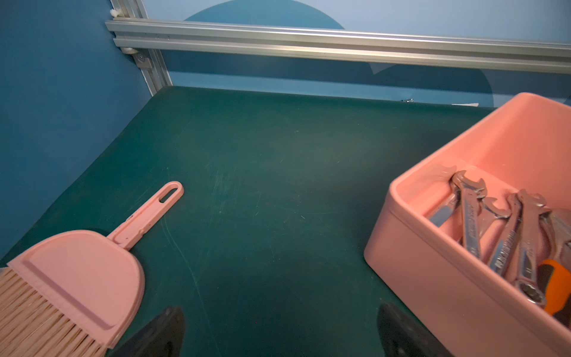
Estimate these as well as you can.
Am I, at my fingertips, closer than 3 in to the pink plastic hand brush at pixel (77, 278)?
nope

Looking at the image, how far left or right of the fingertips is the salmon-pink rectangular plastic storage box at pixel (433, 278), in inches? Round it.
4 in to the right

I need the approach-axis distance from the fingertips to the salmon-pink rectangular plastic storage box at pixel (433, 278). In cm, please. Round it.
2 cm

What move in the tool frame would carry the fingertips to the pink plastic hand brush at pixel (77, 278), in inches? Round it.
6 in to the left, 2 in down, 2 in forward

